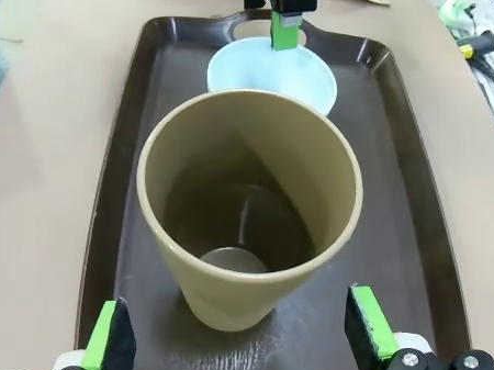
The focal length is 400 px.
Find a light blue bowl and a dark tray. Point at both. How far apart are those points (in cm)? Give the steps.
Light blue bowl: pixel (246, 64), depth ≈ 34.2 cm
Dark tray: pixel (194, 369), depth ≈ 24.9 cm
Gap across the image ≈ 23.4 cm
Depth gap = 34.2 - 24.9 = 9.3 cm
Straight-line distance = sqrt(gap across the image^2 + depth gap^2) = sqrt(23.4^2 + 9.3^2) = 25.2 cm
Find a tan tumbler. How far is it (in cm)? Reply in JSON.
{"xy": [250, 180], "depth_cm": 23.1}
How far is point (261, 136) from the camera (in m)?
0.195
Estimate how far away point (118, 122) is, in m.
0.321
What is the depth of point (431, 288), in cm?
30.6
